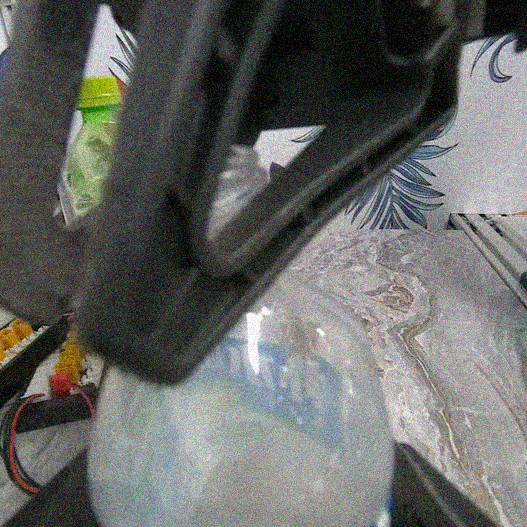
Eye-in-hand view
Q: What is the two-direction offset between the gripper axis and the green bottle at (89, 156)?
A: Left by 109mm / up by 47mm
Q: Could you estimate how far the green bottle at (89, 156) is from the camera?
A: 235mm
